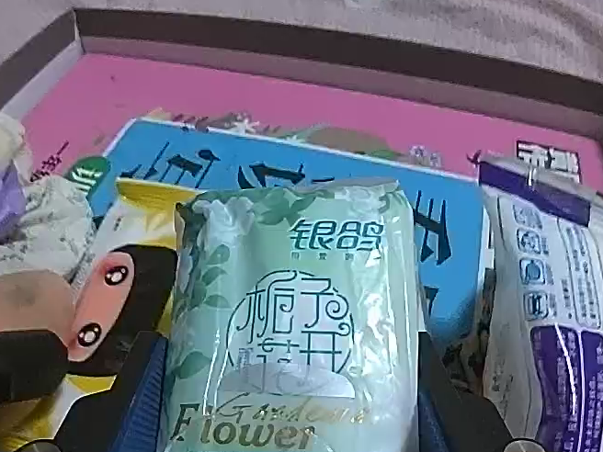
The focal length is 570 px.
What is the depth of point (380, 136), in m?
0.25
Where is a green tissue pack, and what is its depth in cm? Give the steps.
Position in the image: (299, 360)
Endpoints: (165, 370), (417, 370)
Apparent span = 417 - 165 = 252 px
Actual span ~ 4.7 cm
Distance from the camera = focal length * actual span / apparent span = 570 * 4.7 / 252 = 10.6 cm
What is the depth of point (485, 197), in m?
0.14
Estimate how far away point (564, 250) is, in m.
0.12
